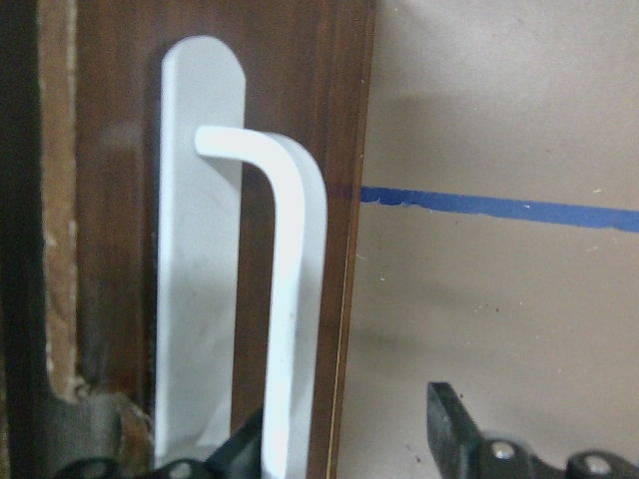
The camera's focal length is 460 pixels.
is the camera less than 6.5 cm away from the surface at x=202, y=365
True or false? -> False.
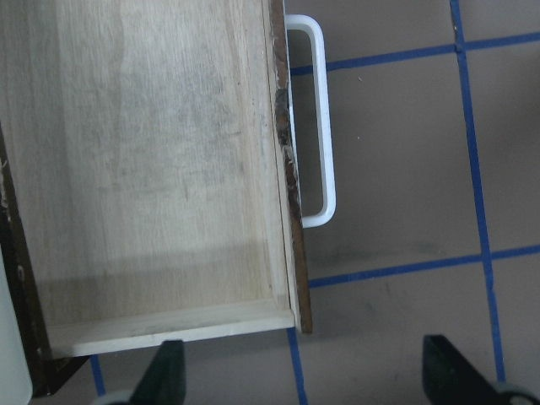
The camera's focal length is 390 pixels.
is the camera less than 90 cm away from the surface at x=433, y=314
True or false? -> True.
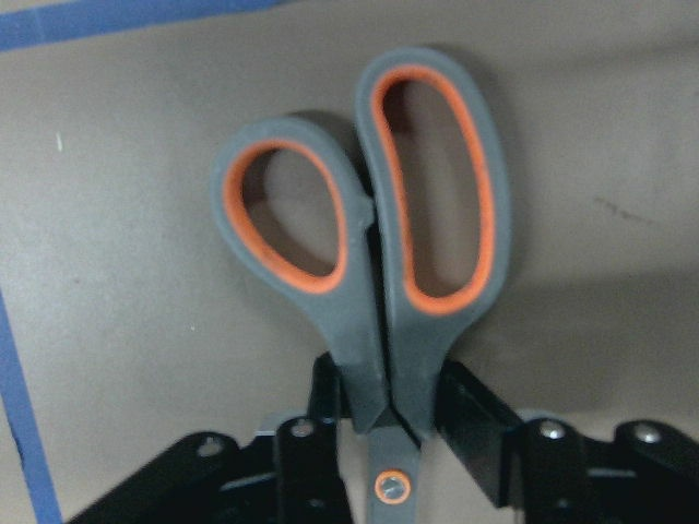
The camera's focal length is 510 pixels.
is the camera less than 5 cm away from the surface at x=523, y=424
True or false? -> False.
